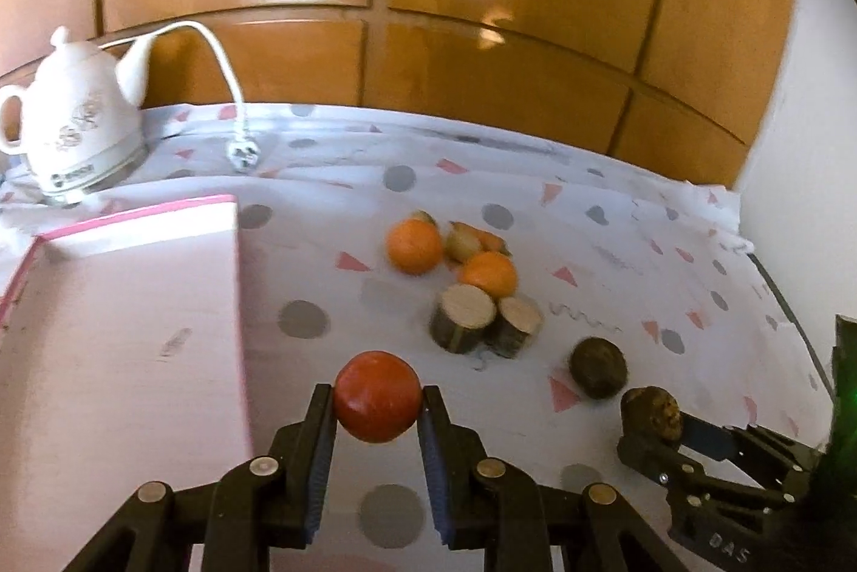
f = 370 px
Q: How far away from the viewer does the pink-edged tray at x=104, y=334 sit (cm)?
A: 19.2 cm
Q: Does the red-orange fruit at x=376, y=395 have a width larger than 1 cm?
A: yes
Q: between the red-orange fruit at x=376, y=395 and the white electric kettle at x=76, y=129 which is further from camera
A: the white electric kettle
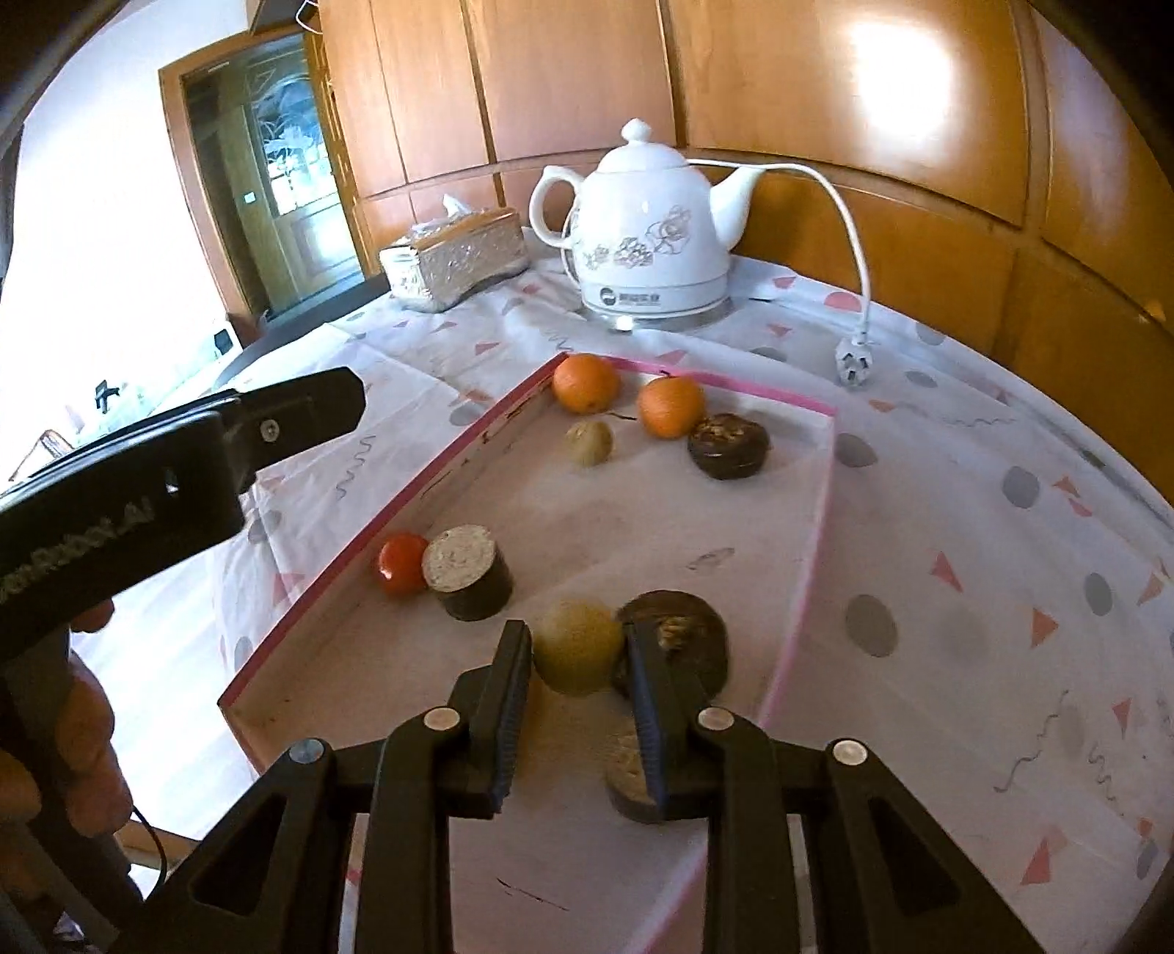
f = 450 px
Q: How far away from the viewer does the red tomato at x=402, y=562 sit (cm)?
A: 19.2 cm
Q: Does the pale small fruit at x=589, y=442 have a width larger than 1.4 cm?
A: yes
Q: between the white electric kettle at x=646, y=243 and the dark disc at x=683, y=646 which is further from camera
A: the white electric kettle
